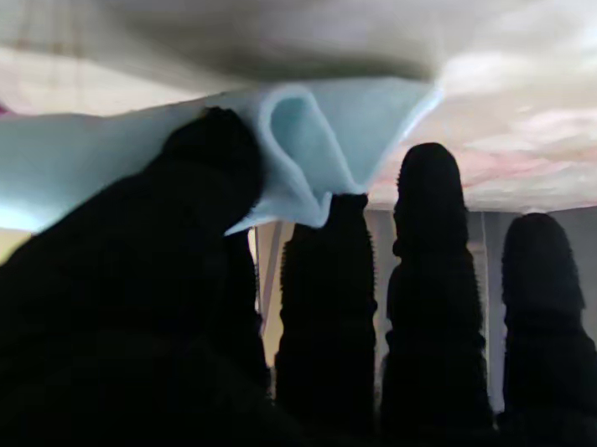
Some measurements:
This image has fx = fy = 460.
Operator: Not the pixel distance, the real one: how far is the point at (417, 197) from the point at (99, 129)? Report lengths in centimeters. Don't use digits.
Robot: Eight centimetres
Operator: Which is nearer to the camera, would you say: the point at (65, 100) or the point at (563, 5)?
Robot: The point at (563, 5)
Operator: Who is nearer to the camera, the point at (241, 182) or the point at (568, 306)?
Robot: The point at (241, 182)
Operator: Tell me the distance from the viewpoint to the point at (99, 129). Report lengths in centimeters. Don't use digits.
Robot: Twelve centimetres
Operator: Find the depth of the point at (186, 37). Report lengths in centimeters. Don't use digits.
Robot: Twelve centimetres
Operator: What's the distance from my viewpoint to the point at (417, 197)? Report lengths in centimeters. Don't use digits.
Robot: Thirteen centimetres
